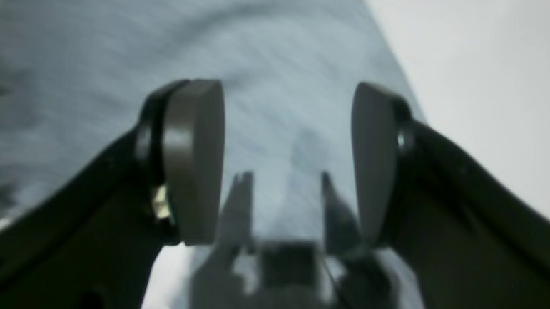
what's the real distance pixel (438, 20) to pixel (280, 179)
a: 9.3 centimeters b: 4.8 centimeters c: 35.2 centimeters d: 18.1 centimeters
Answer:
d
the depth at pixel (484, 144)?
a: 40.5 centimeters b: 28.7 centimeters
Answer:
b
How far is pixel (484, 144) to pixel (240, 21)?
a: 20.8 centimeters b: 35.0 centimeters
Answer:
a
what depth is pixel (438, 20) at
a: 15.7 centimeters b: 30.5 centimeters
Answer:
b
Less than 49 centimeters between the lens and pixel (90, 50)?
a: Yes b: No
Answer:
a
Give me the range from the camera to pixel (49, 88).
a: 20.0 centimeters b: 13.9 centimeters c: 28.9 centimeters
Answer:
c
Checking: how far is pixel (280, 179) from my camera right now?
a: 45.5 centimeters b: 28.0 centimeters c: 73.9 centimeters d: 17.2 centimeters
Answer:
b
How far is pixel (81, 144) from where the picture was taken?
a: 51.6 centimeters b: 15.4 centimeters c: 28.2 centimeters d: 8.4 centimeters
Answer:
c
